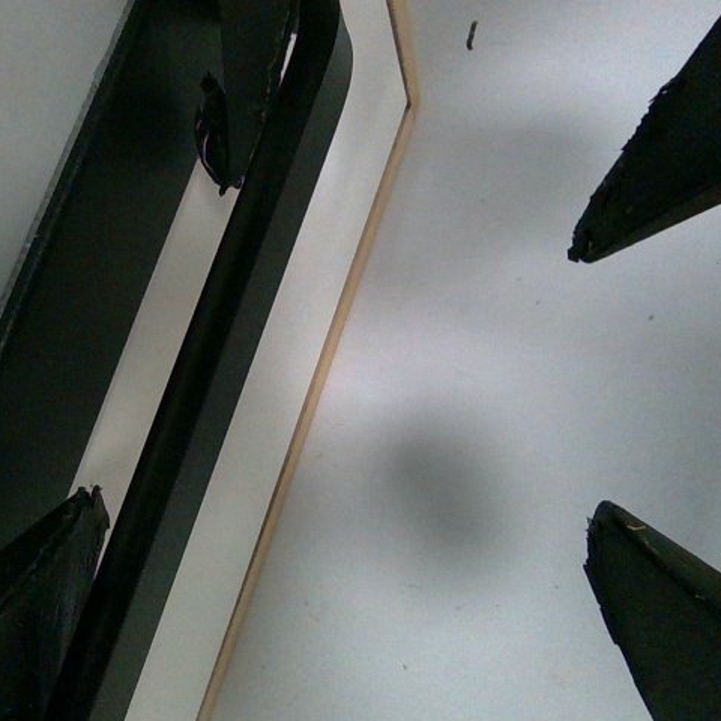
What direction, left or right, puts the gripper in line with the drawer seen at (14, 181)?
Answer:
left
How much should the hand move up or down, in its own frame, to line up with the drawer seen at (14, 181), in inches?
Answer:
up by 1.9 in
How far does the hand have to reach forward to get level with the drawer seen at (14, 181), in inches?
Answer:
0.5 in
